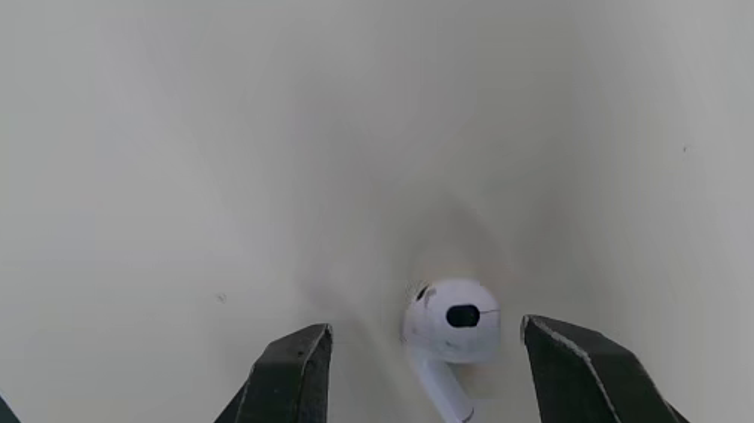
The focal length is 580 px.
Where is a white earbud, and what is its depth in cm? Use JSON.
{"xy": [452, 316], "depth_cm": 10.6}
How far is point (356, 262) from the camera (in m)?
0.108
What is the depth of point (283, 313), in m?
0.110
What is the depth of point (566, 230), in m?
0.109
